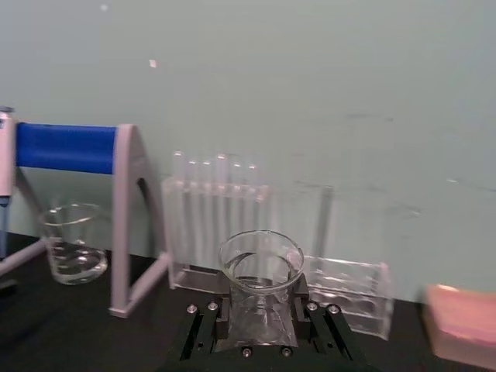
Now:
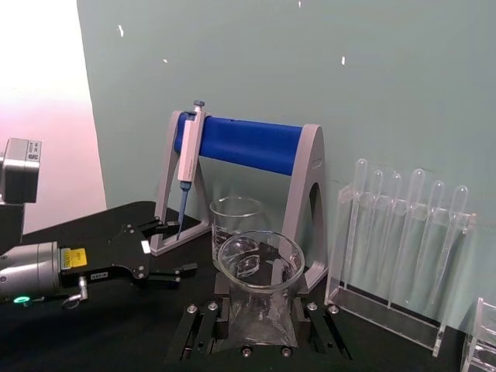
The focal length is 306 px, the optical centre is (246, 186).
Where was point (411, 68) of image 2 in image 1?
[206, 71]
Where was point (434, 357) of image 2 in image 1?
hidden
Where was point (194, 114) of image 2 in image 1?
[2, 121]
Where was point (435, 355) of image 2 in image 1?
hidden
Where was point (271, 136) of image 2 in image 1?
[90, 138]
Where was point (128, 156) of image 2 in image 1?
out of view
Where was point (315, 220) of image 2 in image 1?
[152, 213]
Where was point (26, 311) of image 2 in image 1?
out of view
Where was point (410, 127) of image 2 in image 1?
[215, 121]
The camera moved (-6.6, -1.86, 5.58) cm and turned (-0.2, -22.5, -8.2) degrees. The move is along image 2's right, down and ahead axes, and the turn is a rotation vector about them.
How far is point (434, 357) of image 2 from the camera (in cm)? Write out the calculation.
Same point in image 1: hidden, so can't triangulate
Depth ≈ 37.9 cm
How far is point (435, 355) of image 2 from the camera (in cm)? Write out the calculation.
Same point in image 1: hidden, so can't triangulate
Depth ≈ 38.0 cm
